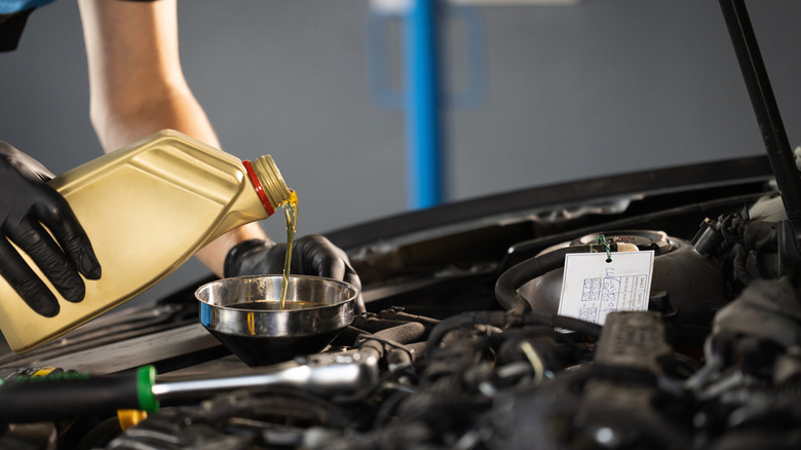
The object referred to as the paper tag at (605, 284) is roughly 8 cm long.
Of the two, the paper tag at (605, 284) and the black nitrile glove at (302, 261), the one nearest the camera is the paper tag.
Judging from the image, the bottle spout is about 4 cm long.
